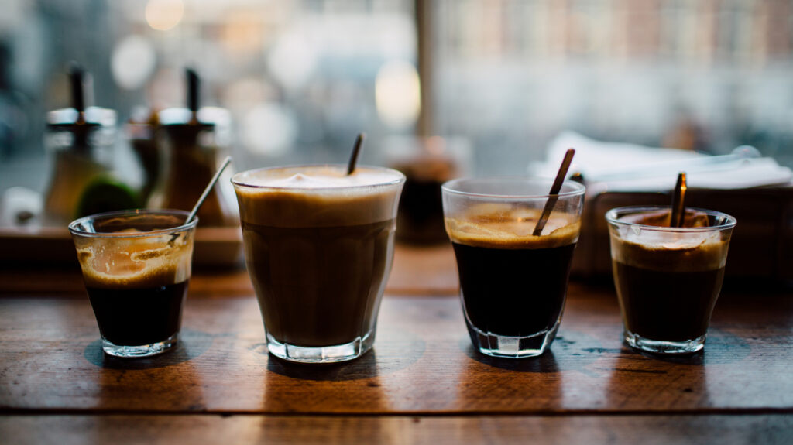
viewer distance to the glass base located at x=321, y=350	45 cm
the glass of coffee located at x=319, y=255 width	10 cm
the glass rim located at x=318, y=189 major axis length	9 cm
the glass base located at x=321, y=350 tip-to-tip length	5 cm
width of the dark coffee in glass located at x=511, y=260	6 cm
